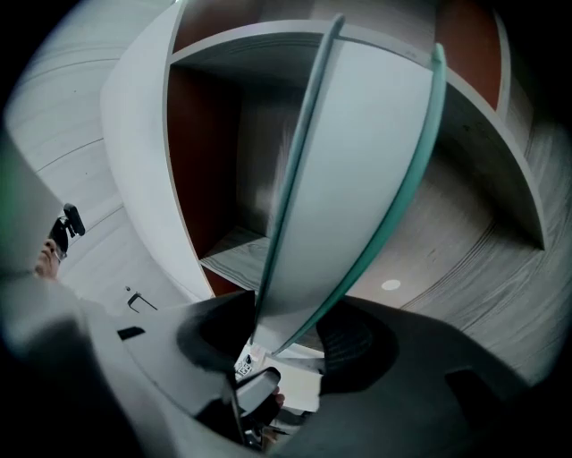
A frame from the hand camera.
1. Need the farther of the spot at column 206, row 262 and the spot at column 173, row 228 from the camera.
The spot at column 173, row 228.
2. Find the depth of the spot at column 255, row 151. Measure in m.
Approx. 0.213m.
3. Quick one: depth of the spot at column 274, row 199, in m?
Approx. 0.254m.
4. how far is the spot at column 255, row 151 from the spot at column 377, row 280 in real life
Measure in m.
Approx. 0.374m.
5. How far away does the spot at column 184, row 264 sit from the point where this was shot, in m?
Approx. 0.805m.
6. How far from the spot at column 184, row 264 is the spot at column 274, row 199, in m?
Approx. 0.941m.
7. Which of the spot at column 185, row 136 or the spot at column 377, row 280 is the shorter distance from the camera?
The spot at column 185, row 136.
